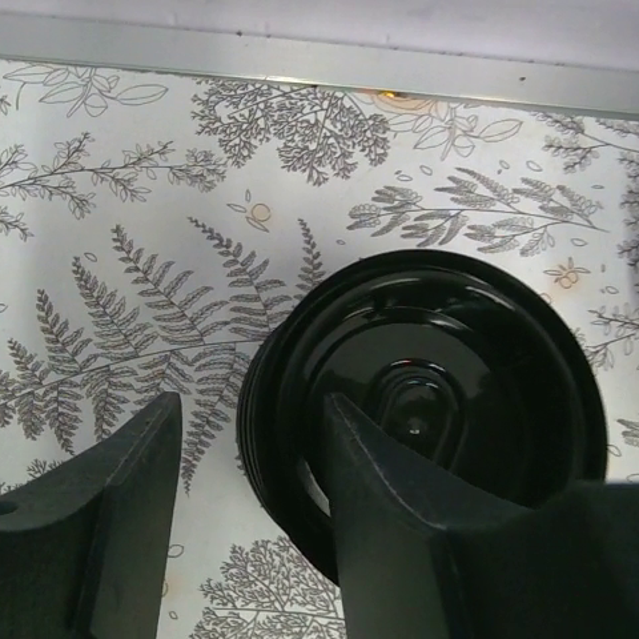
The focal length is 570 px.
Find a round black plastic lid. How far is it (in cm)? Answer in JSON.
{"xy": [422, 333], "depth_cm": 15.7}
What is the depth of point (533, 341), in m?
0.149
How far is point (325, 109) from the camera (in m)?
0.237
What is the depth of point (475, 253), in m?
0.233
